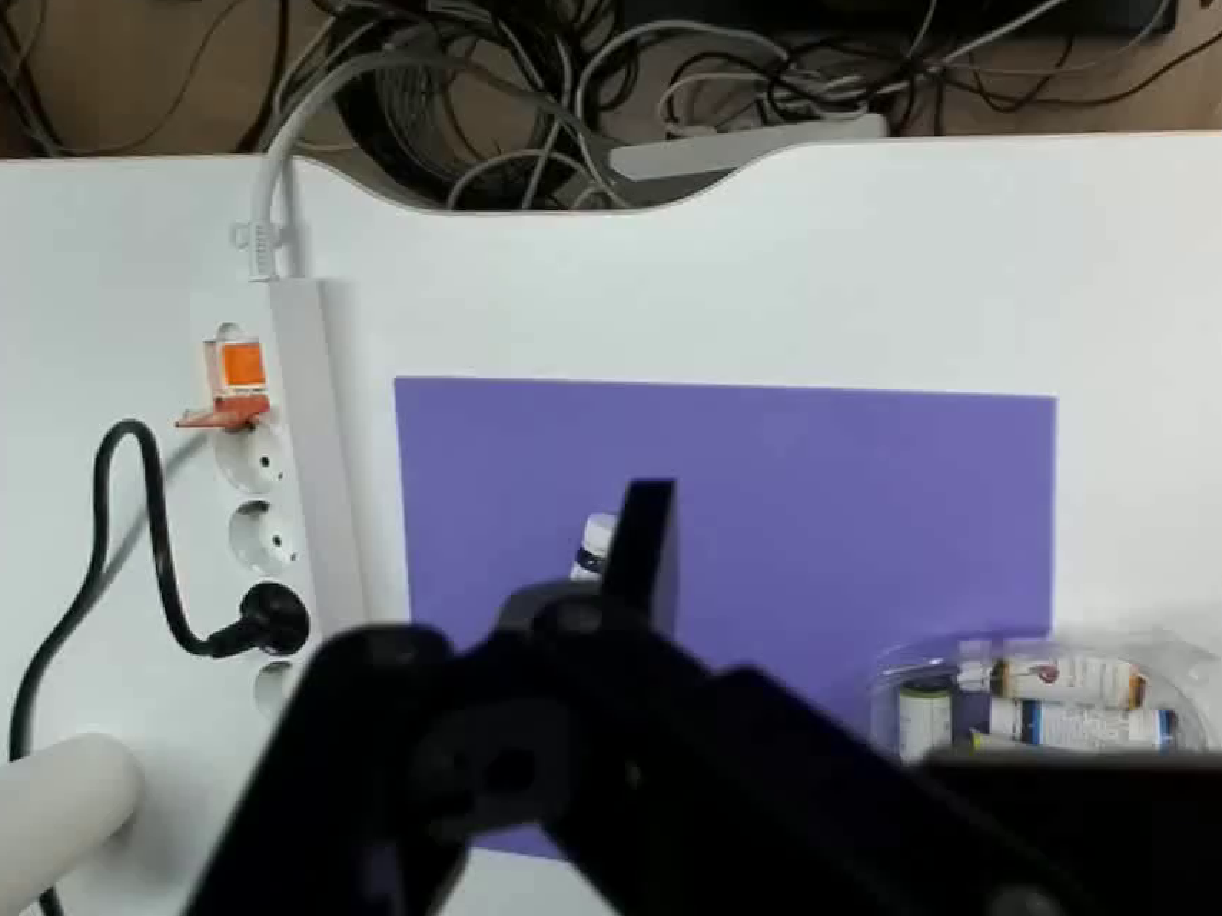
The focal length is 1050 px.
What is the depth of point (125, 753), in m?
0.61
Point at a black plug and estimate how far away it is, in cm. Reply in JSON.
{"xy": [275, 620], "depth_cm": 53.2}
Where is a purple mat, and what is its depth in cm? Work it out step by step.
Position in the image: (850, 488)
Edges: (406, 545), (1053, 566)
Size in pixels = √((1053 - 406)² + (566 - 545)²) = 647 px
True size ≈ 32.8 cm
Depth = focal length · true size / size in pixels = 1050 · 32.8 / 647 = 53.2 cm
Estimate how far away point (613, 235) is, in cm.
50.0
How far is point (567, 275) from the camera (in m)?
0.51
